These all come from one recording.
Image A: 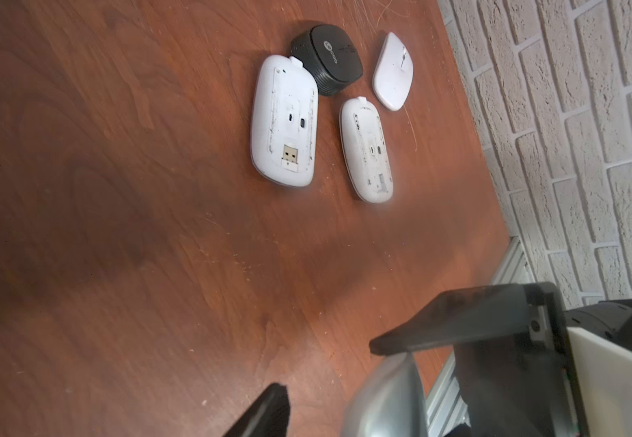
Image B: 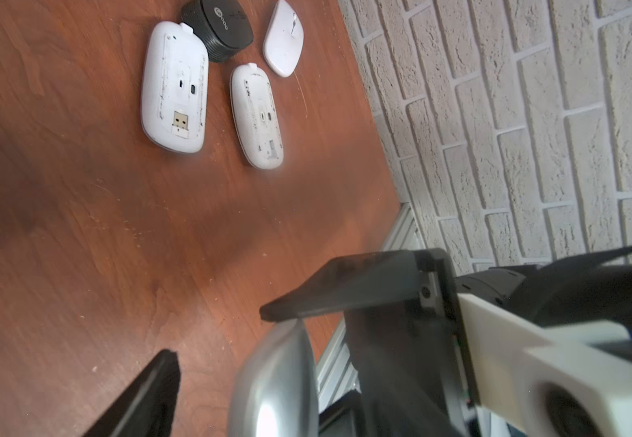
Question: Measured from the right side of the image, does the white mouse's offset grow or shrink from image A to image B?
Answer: Grow

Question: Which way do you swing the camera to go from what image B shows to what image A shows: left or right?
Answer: Left

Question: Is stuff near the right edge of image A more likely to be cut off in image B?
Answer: No

